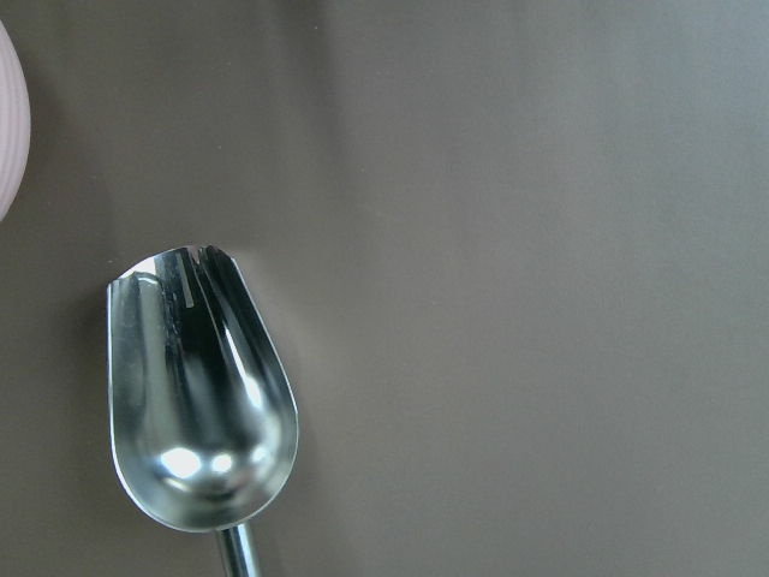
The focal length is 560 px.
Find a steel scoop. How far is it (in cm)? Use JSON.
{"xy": [197, 396], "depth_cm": 29.6}
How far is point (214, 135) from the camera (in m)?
0.31
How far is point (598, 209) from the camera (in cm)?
31.8
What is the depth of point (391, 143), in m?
0.31
